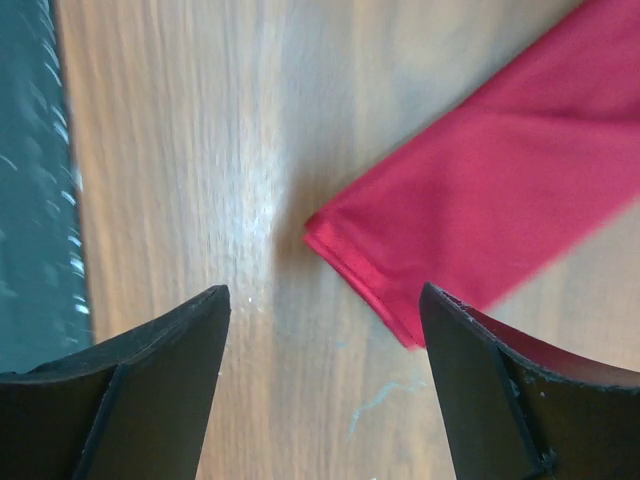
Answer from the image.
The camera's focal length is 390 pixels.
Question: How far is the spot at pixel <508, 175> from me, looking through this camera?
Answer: about 16.9 centimeters

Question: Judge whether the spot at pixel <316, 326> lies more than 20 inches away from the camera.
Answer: no

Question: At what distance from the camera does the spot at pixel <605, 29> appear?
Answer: about 15.6 centimeters

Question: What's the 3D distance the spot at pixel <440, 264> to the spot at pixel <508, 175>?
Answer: about 4.8 centimeters

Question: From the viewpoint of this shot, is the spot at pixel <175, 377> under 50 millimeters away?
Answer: no

